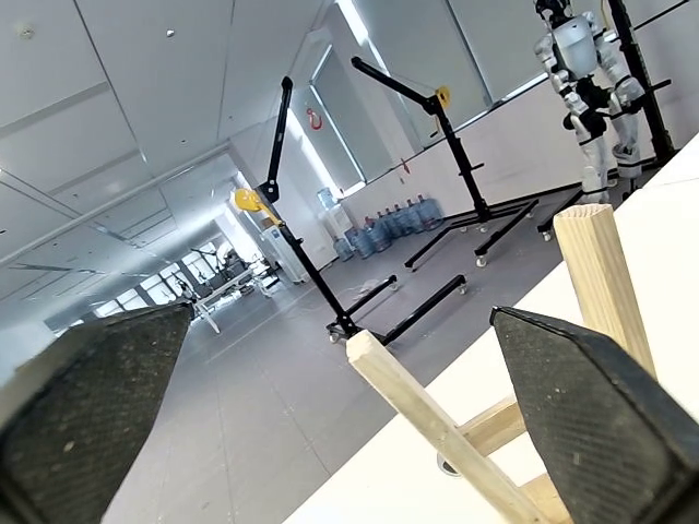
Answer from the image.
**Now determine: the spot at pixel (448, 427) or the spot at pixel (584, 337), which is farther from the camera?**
The spot at pixel (448, 427)

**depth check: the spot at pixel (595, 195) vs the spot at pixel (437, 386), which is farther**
The spot at pixel (595, 195)

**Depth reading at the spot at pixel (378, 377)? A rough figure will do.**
Around 21 cm

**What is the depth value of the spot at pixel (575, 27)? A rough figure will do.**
Around 155 cm

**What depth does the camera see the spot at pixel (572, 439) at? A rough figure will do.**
Around 7 cm

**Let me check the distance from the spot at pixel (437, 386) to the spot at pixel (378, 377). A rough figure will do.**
Around 33 cm

